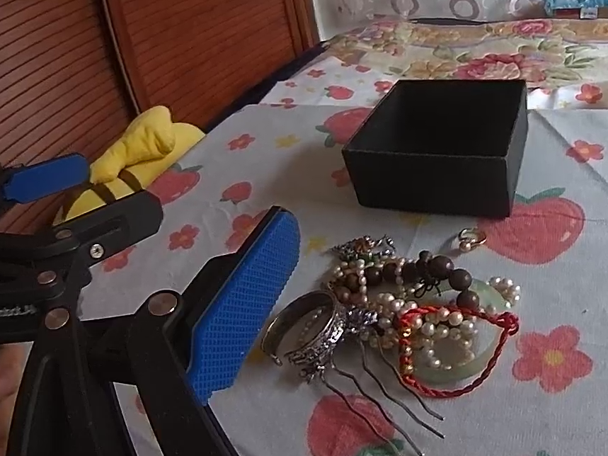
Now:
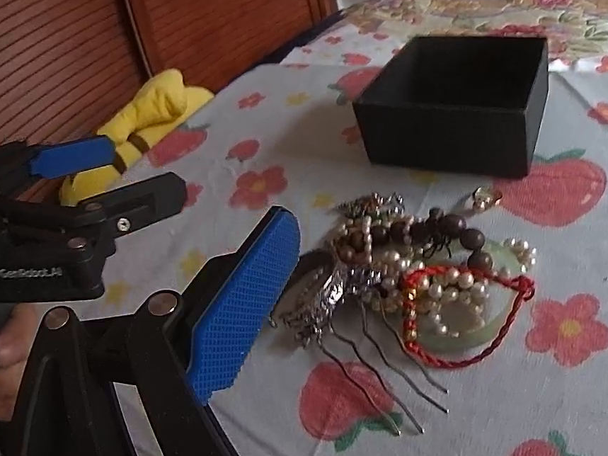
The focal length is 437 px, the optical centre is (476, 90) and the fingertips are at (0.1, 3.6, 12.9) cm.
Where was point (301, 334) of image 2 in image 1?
[305, 370]
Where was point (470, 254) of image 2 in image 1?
[458, 293]
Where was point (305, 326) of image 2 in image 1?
[308, 364]
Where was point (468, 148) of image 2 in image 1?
[453, 191]
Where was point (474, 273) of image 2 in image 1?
[463, 311]
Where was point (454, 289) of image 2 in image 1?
[444, 326]
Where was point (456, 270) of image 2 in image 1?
[445, 309]
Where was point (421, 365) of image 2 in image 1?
[418, 396]
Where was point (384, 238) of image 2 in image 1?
[377, 279]
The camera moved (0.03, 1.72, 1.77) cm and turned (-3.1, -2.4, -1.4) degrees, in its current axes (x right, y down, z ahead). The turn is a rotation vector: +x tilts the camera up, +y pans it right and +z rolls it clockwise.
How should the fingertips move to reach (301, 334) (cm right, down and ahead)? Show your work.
Same point in image 1: (305, 370)
Lens distortion: too large to triangulate
Depth by eye ≈ 19.0 cm
Right of the camera ≈ -9.2 cm
Down from the camera ≈ 12.8 cm
Offset = (right, down, depth) − fingertips = (-9.2, 12.8, 19.0) − (0.1, 3.6, 12.9) = (-9.3, 9.2, 6.1) cm
Is that point where the fingertips would close? no
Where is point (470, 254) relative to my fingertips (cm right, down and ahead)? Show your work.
Same point in image 1: (458, 293)
Lens distortion: too large to triangulate
Depth by eye ≈ 23.2 cm
Right of the camera ≈ -0.3 cm
Down from the camera ≈ 9.1 cm
Offset = (right, down, depth) − fingertips = (-0.3, 9.1, 23.2) − (0.1, 3.6, 12.9) = (-0.4, 5.5, 10.3) cm
Is that point where the fingertips would close? no
